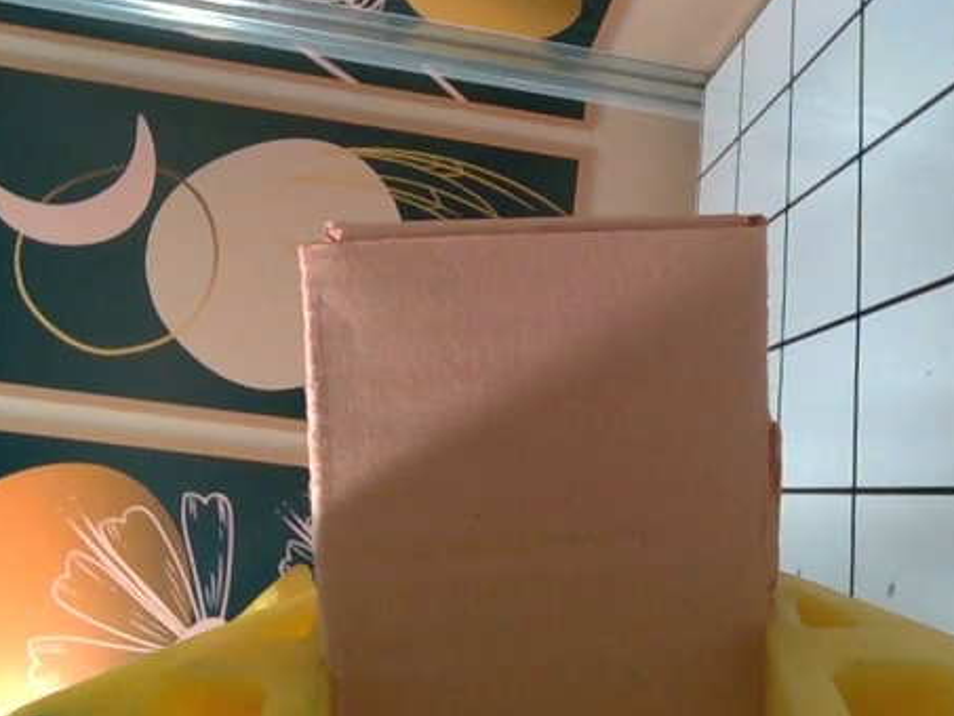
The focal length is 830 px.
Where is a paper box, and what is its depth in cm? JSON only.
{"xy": [546, 447], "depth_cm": 7.3}
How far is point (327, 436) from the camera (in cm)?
7.2
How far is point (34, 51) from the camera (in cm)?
82.1
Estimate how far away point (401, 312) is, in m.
0.071
